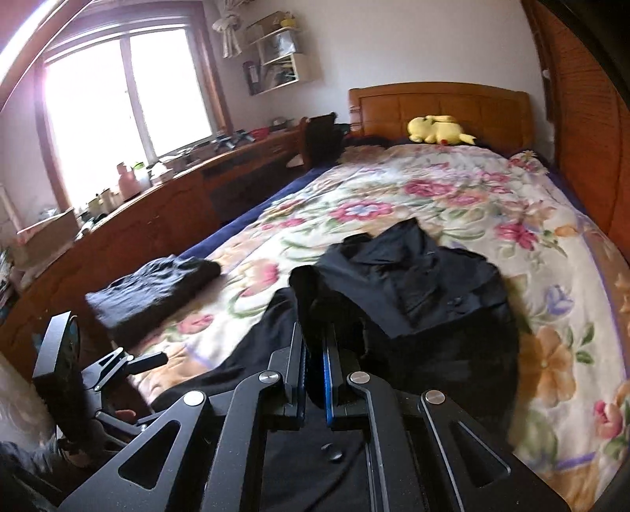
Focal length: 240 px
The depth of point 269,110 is 192.2 centimeters.
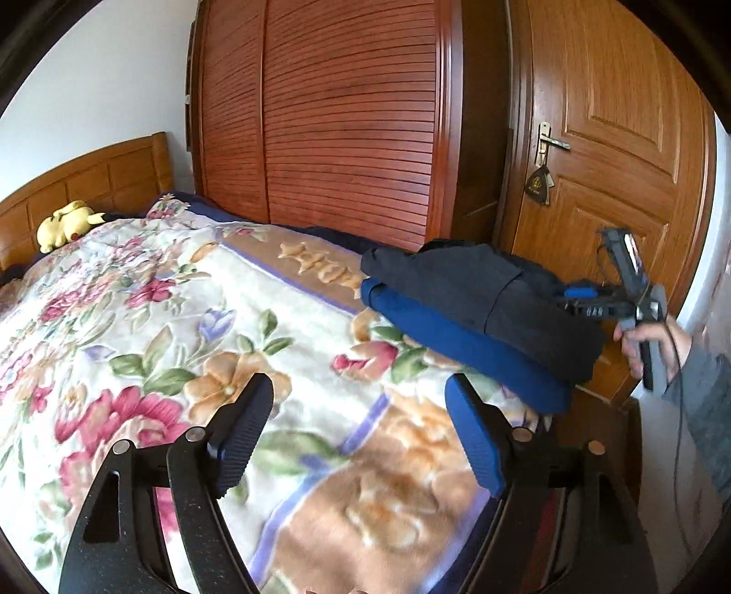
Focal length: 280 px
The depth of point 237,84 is 75.7 centimeters.
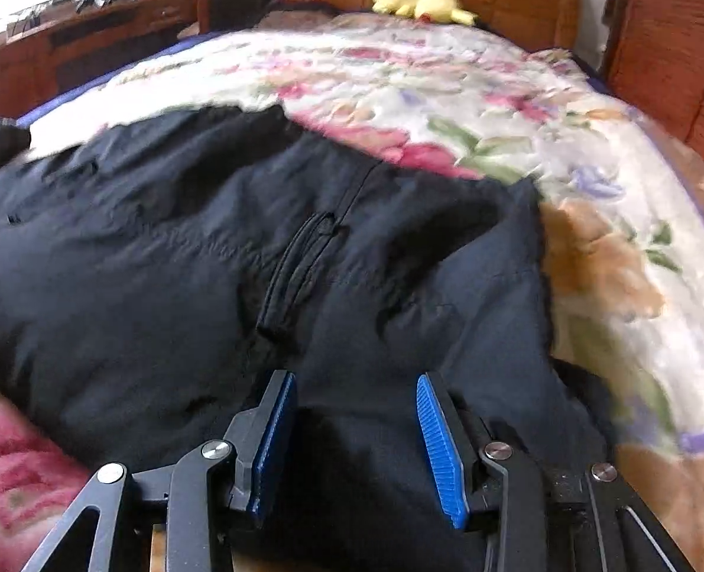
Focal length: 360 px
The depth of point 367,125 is 36.8 centimeters.
